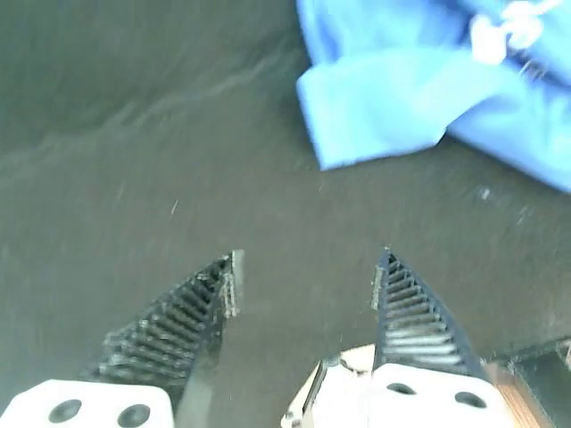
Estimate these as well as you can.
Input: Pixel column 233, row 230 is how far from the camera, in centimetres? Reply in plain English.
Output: In camera coordinates, pixel column 233, row 230 has a depth of 21.1 centimetres.
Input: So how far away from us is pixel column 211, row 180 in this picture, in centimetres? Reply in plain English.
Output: In camera coordinates, pixel column 211, row 180 has a depth of 19.7 centimetres.
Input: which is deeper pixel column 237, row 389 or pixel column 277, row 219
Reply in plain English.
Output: In this photo, of pixel column 237, row 389 and pixel column 277, row 219, the more distant one is pixel column 237, row 389.
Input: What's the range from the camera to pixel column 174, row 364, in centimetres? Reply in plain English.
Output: The image puts pixel column 174, row 364 at a depth of 8.8 centimetres.
